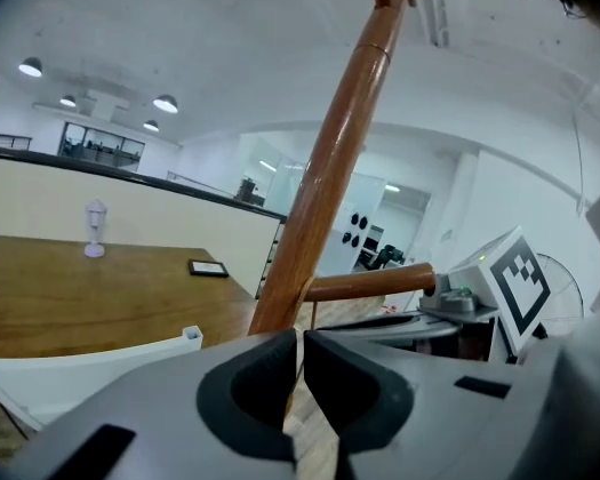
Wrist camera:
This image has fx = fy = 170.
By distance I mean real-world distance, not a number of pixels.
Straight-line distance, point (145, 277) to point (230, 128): 3.41 m.
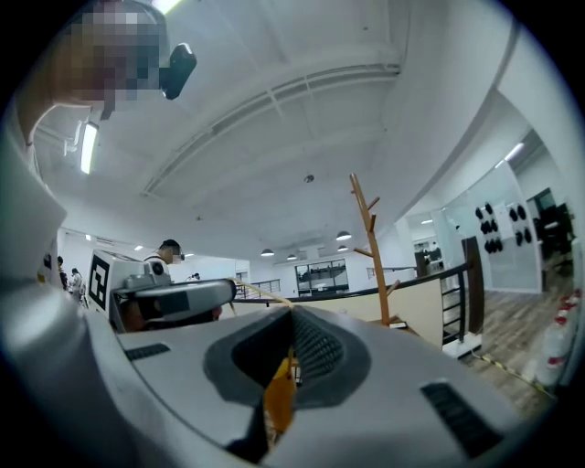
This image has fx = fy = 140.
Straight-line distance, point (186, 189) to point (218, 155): 1.47 m.
